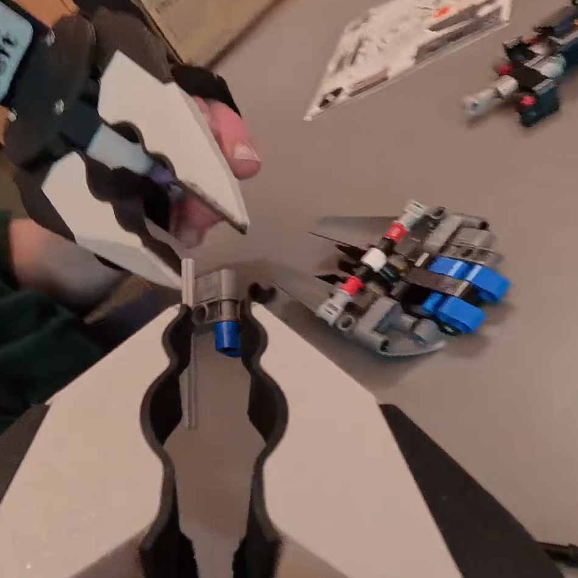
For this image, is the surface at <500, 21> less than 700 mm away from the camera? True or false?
True

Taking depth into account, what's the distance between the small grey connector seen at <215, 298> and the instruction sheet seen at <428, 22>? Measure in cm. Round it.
37 cm

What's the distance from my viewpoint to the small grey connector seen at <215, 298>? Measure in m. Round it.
0.15 m

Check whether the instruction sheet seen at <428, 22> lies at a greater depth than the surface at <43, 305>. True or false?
True

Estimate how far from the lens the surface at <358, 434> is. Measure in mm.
87 mm

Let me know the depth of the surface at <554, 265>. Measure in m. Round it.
0.21 m

